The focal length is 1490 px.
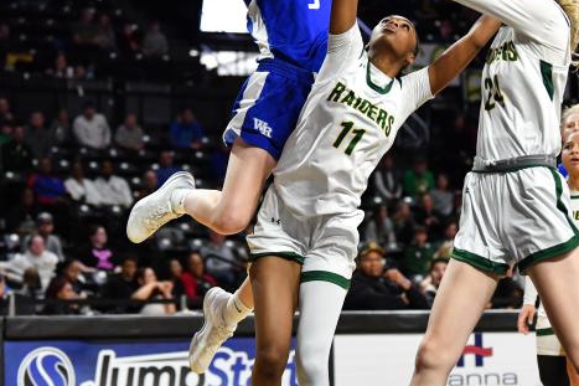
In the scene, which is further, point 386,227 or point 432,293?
point 386,227

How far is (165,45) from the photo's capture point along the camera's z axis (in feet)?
78.8

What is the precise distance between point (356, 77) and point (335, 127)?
0.22 meters

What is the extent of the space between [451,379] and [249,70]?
12557 mm

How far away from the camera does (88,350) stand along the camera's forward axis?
11.1 metres

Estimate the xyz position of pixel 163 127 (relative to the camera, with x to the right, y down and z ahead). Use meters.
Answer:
(-1.89, -0.98, 22.21)

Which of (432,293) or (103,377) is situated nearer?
(103,377)

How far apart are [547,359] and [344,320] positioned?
104 inches

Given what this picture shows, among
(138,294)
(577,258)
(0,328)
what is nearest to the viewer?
(577,258)

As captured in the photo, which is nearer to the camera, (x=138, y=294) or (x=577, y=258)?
(x=577, y=258)

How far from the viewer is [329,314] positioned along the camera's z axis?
19.6 ft

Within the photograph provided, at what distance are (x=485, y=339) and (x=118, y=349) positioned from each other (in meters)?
3.12

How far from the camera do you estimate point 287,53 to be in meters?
6.35

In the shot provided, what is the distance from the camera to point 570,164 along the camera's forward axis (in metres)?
9.06

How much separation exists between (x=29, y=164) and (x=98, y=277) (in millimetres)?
3061

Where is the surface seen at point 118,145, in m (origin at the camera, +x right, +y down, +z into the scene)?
(-2.40, -0.66, 20.91)

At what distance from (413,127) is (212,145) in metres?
3.31

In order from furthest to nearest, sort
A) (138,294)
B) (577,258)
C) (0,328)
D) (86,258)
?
(86,258)
(138,294)
(0,328)
(577,258)

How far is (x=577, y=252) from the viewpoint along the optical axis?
5.74 m

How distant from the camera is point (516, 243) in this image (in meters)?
5.75

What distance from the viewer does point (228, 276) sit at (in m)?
17.2

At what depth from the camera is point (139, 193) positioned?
1967 centimetres

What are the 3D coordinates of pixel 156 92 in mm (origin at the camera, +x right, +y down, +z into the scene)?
(-1979, -1497, 22205)
